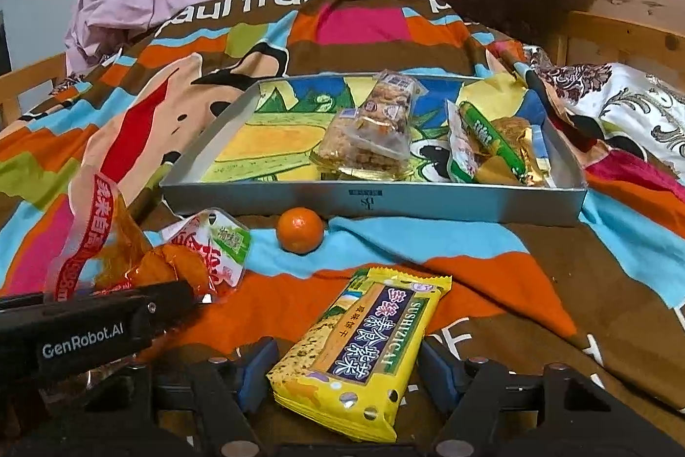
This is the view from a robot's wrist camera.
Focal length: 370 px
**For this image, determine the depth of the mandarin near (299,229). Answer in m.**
0.246 m

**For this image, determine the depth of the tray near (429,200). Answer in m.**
0.247 m

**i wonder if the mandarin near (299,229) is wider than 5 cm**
nope

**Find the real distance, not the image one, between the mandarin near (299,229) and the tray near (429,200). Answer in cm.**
9.2 cm

